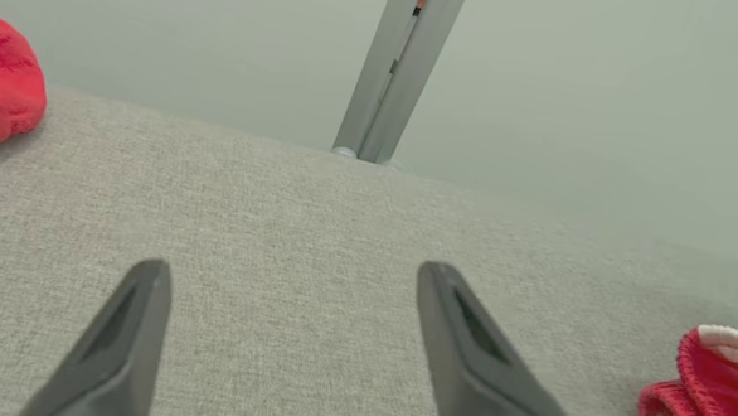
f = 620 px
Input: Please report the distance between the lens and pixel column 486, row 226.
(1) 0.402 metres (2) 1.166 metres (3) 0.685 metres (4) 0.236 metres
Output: 1
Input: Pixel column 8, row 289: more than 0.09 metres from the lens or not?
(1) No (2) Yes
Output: 2
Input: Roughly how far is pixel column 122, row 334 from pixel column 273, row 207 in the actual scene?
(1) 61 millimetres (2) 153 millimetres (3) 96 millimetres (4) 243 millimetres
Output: 4
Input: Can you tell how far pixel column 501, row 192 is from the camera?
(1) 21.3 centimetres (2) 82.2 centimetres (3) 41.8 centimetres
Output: 2
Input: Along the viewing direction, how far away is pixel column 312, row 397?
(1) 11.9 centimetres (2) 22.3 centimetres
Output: 2
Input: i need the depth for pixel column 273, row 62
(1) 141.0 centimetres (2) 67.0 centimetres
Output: 2
